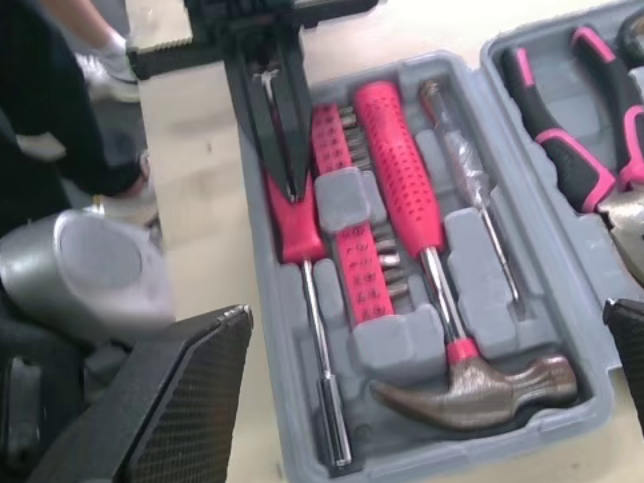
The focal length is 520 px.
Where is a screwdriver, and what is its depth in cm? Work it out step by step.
Position in the image: (303, 248)
Edges: (293, 202), (345, 465)
Size in pixels = sqrt((345 - 293)**2 + (465 - 202)**2) = 268 px
True size ~ 11.1 cm
Depth = focal length * true size / size in pixels = 520 * 11.1 / 268 = 21.5 cm
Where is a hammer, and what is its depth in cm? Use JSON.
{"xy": [484, 398], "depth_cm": 19.0}
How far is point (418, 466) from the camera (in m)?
0.177
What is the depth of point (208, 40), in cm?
23.0
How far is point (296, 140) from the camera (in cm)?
23.1
